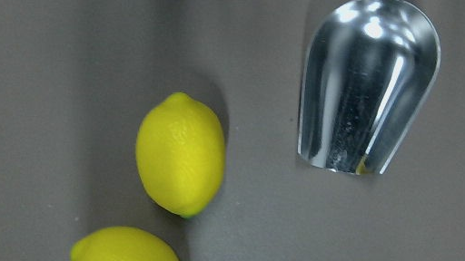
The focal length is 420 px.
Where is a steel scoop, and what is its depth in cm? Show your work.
Location: (369, 97)
Endpoints: (348, 2), (439, 52)
Size in the image = √((439 - 348)² + (52 - 2)²) = 104 px
Actual size ≈ 7.7 cm
Depth = focal length · actual size / size in the image = 420 · 7.7 / 104 = 31.1 cm
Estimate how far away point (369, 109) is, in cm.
32.4
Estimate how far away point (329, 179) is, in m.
0.35
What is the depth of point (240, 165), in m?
0.35
